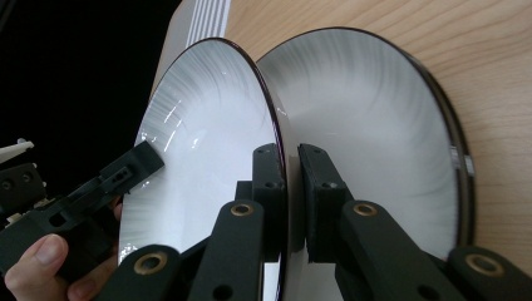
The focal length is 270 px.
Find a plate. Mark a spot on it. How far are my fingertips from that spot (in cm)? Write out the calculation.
Where the fingertips would meet: pixel (286, 171), depth ≈ 11.2 cm
Plate: pixel (367, 109), depth ≈ 11.4 cm
Forward = object depth − fingertip depth = 11.4 − 11.2 = 0.2 cm
Right of the fingertips ≈ 3.4 cm
Down from the fingertips ≈ -2.6 cm
Distance = √(forward² + right² + down²) = √(0.2² + 3.4² + (-2.6)²) = 4.3 cm
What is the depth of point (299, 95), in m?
0.158
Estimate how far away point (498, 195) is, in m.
0.101
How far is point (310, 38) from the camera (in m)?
0.144
